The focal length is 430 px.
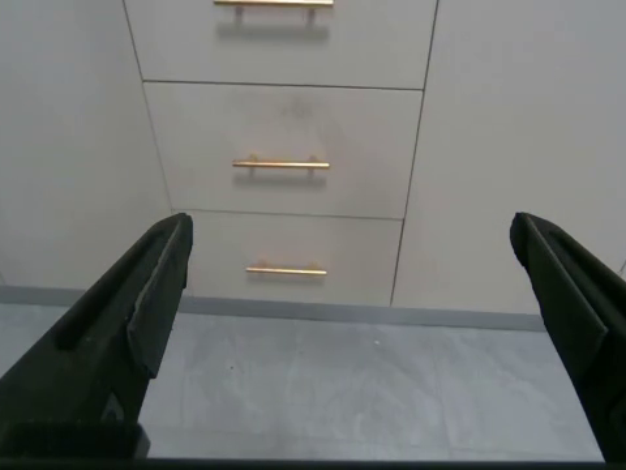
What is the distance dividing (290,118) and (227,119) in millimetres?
93

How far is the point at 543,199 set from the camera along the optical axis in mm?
700

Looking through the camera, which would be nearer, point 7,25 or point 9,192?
point 7,25

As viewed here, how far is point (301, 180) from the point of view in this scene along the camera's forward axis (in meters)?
0.70

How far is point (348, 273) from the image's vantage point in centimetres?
82.9

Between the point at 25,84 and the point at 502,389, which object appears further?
the point at 502,389

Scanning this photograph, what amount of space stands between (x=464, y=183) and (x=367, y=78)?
9.42 inches

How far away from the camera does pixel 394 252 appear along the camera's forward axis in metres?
0.79

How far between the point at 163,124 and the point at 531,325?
83.8cm

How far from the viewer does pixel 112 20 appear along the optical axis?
558 mm

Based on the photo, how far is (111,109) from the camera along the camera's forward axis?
63.9 cm

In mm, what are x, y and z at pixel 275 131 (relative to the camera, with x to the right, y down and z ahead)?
(-56, -156, 645)

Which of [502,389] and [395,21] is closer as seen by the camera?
[395,21]

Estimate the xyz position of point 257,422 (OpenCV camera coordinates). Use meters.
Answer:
(-0.102, 0.343, 0.782)

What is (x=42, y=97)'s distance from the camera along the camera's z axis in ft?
2.08

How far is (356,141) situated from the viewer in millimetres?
650

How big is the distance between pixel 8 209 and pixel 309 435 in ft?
2.24

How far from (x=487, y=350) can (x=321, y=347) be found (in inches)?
13.66

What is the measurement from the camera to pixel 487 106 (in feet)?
1.98

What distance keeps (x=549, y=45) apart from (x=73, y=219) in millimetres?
817

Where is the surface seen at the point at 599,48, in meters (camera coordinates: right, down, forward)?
(0.375, -0.244, 0.547)
